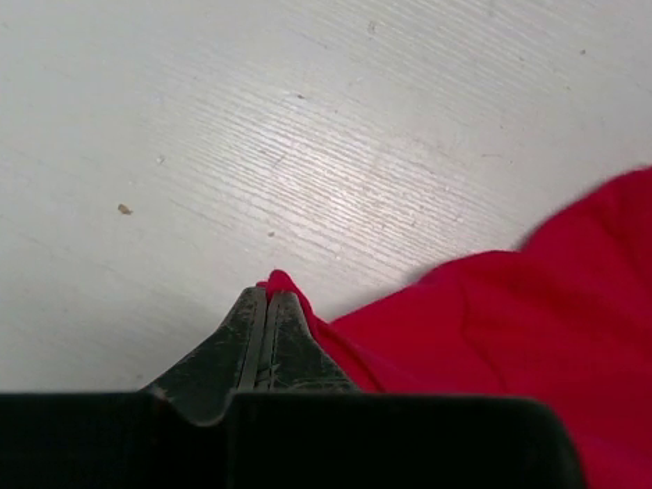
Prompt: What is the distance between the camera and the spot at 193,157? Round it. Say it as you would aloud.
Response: ten inches

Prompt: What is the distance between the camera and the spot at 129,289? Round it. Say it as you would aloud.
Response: ten inches

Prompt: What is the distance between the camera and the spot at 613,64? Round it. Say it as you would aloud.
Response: twelve inches

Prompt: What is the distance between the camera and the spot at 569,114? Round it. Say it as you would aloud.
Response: eleven inches

